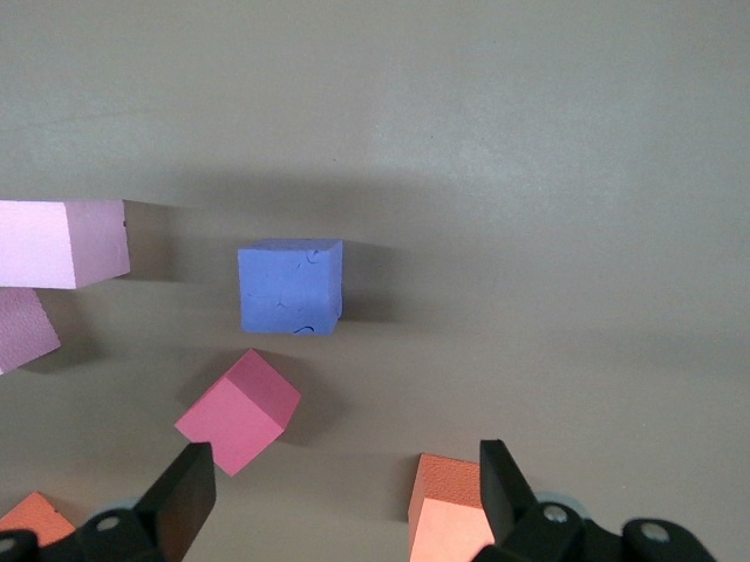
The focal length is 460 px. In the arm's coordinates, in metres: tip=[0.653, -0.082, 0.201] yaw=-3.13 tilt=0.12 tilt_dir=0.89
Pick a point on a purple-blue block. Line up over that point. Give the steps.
Purple-blue block: pixel (290, 278)
Where the gripper would land: (381, 303)
Error right in the picture ≈ -0.057 m
Error up in the picture ≈ 0.034 m
Picture right, in the arm's axes = (cos(yaw), sin(yaw)) = (cos(-3.13), sin(-3.13)) = (-1.000, -0.012)
Picture up, in the arm's axes = (-sin(yaw), cos(yaw)) = (0.012, -1.000)
Move = error right × picture right + error up × picture up = -0.057 × (-1.000, -0.012) + 0.034 × (0.012, -1.000) = (0.057, -0.033) m
New position = tip + move = (0.653, -0.082) + (0.057, -0.033) = (0.710, -0.115) m
Length of the move = √(0.057² + (-0.033)²) = 0.066 m
Already lined up (within 0.02 m)? 0.066 ≥ 0.02, so no
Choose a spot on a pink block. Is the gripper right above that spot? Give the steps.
Pink block: pixel (246, 410)
Where the gripper would land: (381, 303)
Error right in the picture ≈ -0.095 m
Error up in the picture ≈ -0.065 m
Picture right, in the arm's axes = (cos(yaw), sin(yaw)) = (cos(-3.13), sin(-3.13)) = (-1.000, -0.012)
Picture up, in the arm's axes = (-sin(yaw), cos(yaw)) = (0.012, -1.000)
Move = error right × picture right + error up × picture up = -0.095 × (-1.000, -0.012) + (-0.065) × (0.012, -1.000) = (0.094, 0.066) m
New position = tip + move = (0.653, -0.082) + (0.094, 0.066) = (0.747, -0.016) m
Length of the move = √(0.094² + 0.066²) = 0.115 m
Lined up (within 0.02 m)? 0.115 ≥ 0.02, so no
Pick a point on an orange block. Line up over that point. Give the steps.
Orange block: pixel (449, 527)
Where the gripper would land: (381, 303)
Error right in the picture ≈ 0.053 m
Error up in the picture ≈ -0.160 m
Picture right, in the arm's axes = (cos(yaw), sin(yaw)) = (cos(-3.13), sin(-3.13)) = (-1.000, -0.012)
Picture up, in the arm's axes = (-sin(yaw), cos(yaw)) = (0.012, -1.000)
Move = error right × picture right + error up × picture up = 0.053 × (-1.000, -0.012) + (-0.160) × (0.012, -1.000) = (-0.055, 0.159) m
New position = tip + move = (0.653, -0.082) + (-0.055, 0.159) = (0.598, 0.077) m
Length of the move = √((-0.055)² + 0.159²) = 0.168 m
Already lined up (within 0.02 m)? 0.168 ≥ 0.02, so no
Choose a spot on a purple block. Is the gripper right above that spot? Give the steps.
Purple block: pixel (27, 333)
Where the gripper would land: (381, 303)
Error right in the picture ≈ -0.283 m
Error up in the picture ≈ -0.018 m
Picture right, in the arm's axes = (cos(yaw), sin(yaw)) = (cos(-3.13), sin(-3.13)) = (-1.000, -0.012)
Picture up, in the arm's axes = (-sin(yaw), cos(yaw)) = (0.012, -1.000)
Move = error right × picture right + error up × picture up = -0.283 × (-1.000, -0.012) + (-0.018) × (0.012, -1.000) = (0.283, 0.021) m
New position = tip + move = (0.653, -0.082) + (0.283, 0.021) = (0.936, -0.061) m
Length of the move = √(0.283² + 0.021²) = 0.284 m
Lined up (within 0.02 m)? 0.284 ≥ 0.02, so no
